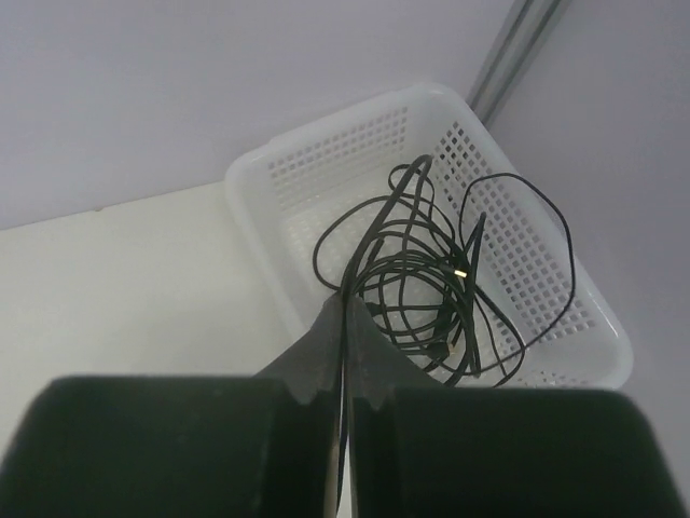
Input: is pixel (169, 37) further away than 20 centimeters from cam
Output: Yes
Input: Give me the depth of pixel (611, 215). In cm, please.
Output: 37 centimeters
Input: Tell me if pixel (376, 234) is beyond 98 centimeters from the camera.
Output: No
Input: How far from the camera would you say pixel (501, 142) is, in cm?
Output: 50 centimeters
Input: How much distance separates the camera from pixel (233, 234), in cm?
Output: 49 centimeters
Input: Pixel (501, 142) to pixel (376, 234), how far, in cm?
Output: 18 centimeters
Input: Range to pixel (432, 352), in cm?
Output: 43 centimeters
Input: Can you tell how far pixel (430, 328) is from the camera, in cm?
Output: 46 centimeters
